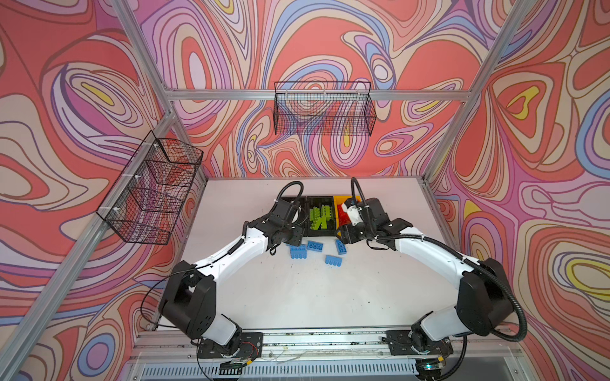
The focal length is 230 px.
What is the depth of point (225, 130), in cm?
106.7
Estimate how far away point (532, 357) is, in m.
0.70
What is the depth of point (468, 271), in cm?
45.7
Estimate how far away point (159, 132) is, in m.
0.86
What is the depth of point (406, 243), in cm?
57.7
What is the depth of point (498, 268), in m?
0.45
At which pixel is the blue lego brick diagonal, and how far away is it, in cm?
(331, 259), 92.0 cm
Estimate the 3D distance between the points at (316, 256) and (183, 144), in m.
0.66
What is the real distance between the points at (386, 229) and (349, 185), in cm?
19.0
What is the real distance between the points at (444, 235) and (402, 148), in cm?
45.5
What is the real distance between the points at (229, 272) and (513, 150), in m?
0.93
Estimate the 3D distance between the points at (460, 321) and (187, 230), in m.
1.06
